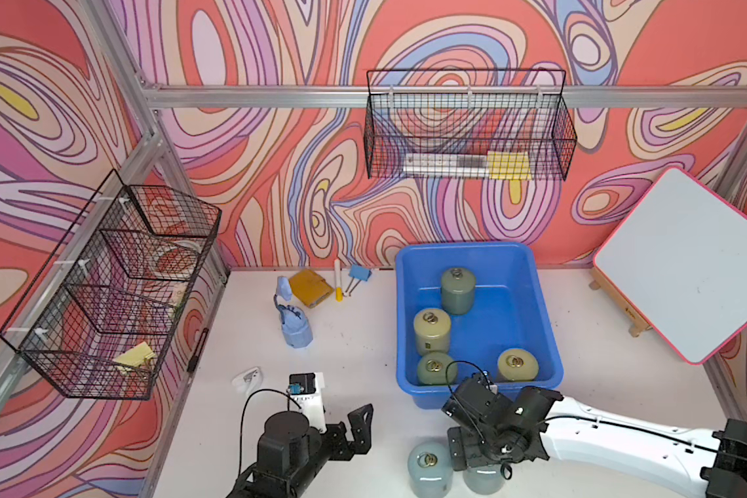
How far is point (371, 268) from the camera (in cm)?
123.7
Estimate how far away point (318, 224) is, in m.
1.163
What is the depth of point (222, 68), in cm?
89.0
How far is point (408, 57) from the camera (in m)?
0.881
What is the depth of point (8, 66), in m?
0.639
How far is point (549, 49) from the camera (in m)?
0.875
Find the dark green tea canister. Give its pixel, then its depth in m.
(459, 284), 1.086 m
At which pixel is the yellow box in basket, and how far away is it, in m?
(502, 165), 0.836 m
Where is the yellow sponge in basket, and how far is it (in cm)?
(140, 353), 72.4 cm
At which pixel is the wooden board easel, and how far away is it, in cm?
(638, 325), 106.8 cm
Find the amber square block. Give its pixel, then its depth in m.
(311, 288), 1.168 m
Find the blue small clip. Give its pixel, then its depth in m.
(358, 274), 1.215 m
